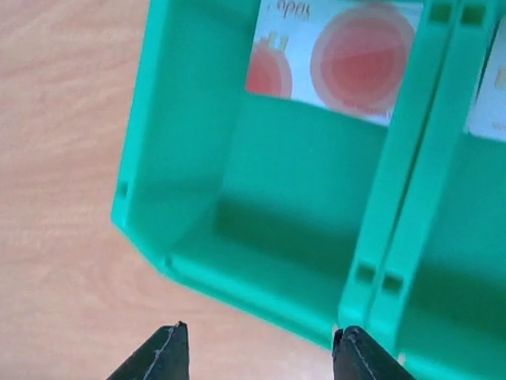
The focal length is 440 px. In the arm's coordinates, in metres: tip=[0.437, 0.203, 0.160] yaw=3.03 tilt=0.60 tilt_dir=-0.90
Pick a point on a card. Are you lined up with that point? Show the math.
Card: pixel (329, 52)
Spot straight below the gripper: (341, 283)
Error right in the image ≈ -0.026 m
Error up in the image ≈ 0.102 m
Image right, in the arm's axes = (cos(yaw), sin(yaw)) = (cos(3.03), sin(3.03)) = (-0.994, 0.111)
Image up, in the arm's axes = (-sin(yaw), cos(yaw)) = (-0.111, -0.994)
Move = error right · image right + error up · image up = -0.026 · (-0.994, 0.111) + 0.102 · (-0.111, -0.994) = (0.015, -0.104) m
Target = tip + move = (0.437, 0.203) + (0.015, -0.104) = (0.452, 0.099) m
Distance to move = √(0.015² + (-0.104)²) = 0.105 m
Lined up (within 0.02 m)? 0.105 ≥ 0.02, so no
